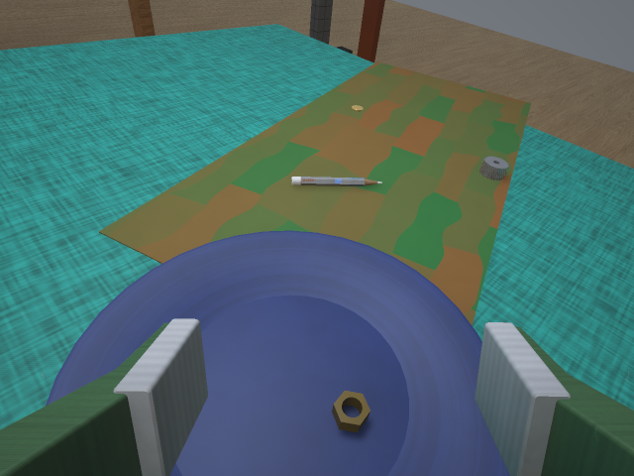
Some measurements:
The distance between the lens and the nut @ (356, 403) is 23.6 centimetres.
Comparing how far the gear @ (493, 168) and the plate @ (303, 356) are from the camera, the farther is the gear.
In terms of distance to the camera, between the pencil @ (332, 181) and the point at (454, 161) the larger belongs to the point at (454, 161).
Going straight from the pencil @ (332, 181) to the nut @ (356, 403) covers 25.0 centimetres.
